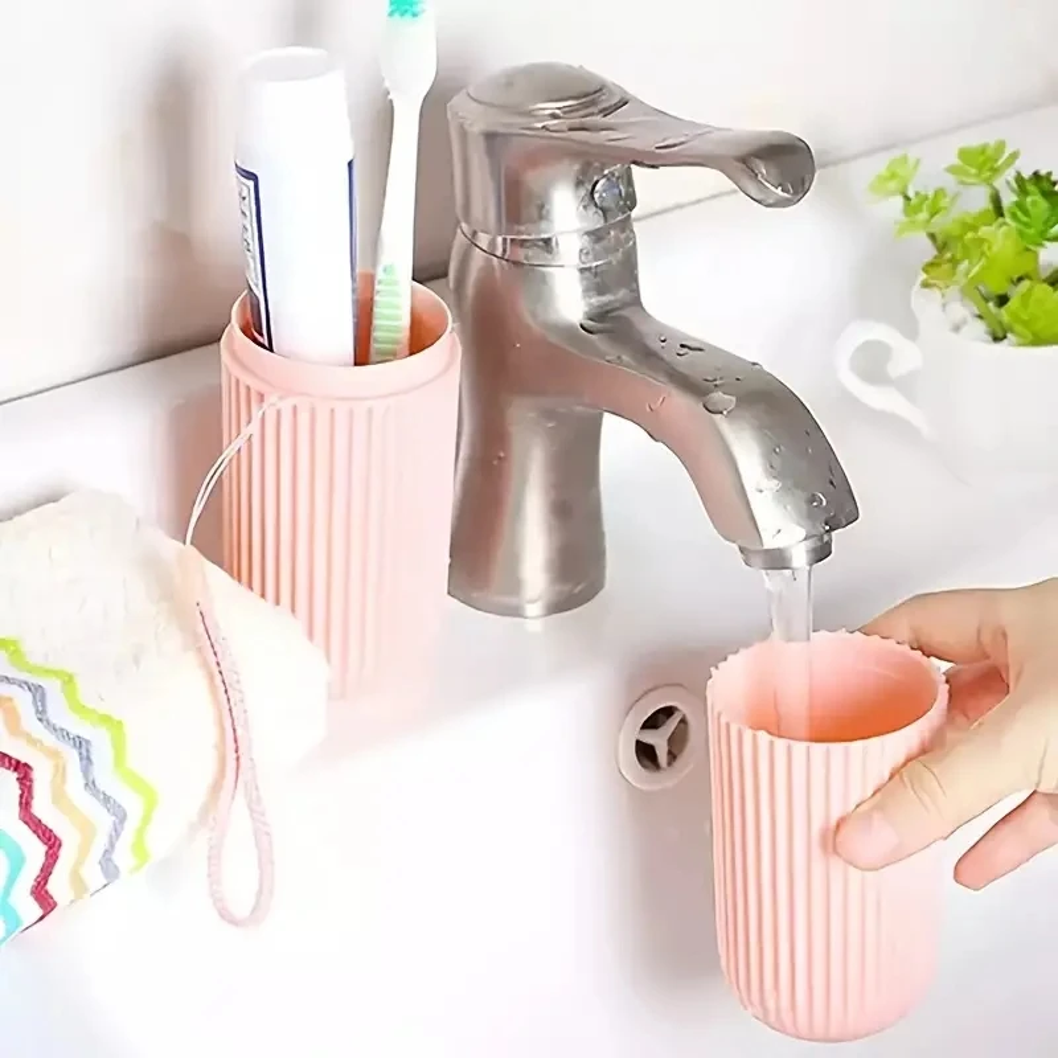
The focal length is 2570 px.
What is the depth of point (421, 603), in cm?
77.0
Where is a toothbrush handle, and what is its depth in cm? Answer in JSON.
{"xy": [398, 232], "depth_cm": 75.0}
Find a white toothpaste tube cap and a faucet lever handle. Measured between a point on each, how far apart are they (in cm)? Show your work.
White toothpaste tube cap: pixel (292, 105), depth ≈ 70.0 cm
Faucet lever handle: pixel (611, 134), depth ≈ 73.2 cm
Gap in the image plane ≈ 8.8 cm
Depth gap = 73.2 - 70.0 = 3.2 cm
Total distance = sqrt(gap in the image plane^2 + depth gap^2) = sqrt(8.8^2 + 3.2^2) = 9.4 cm
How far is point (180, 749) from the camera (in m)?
0.69
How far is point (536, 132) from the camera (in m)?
0.74
